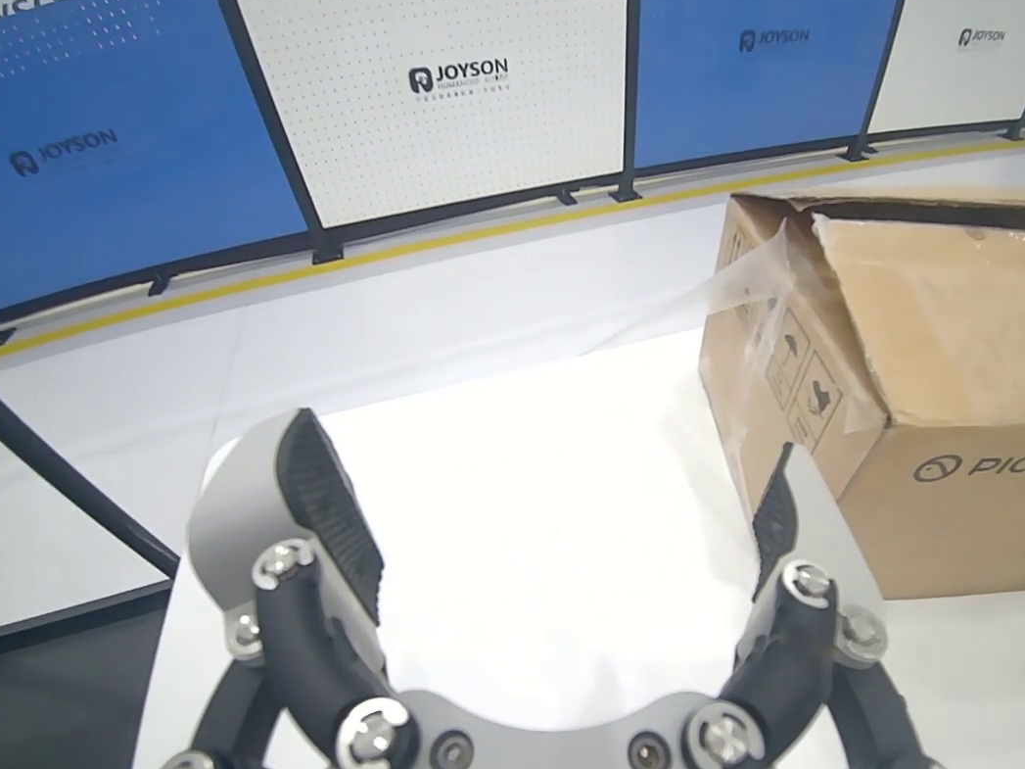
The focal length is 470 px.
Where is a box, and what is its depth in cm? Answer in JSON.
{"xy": [964, 359], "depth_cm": 18.3}
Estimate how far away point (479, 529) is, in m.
0.345
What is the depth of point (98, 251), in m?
1.788
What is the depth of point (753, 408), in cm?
30.7
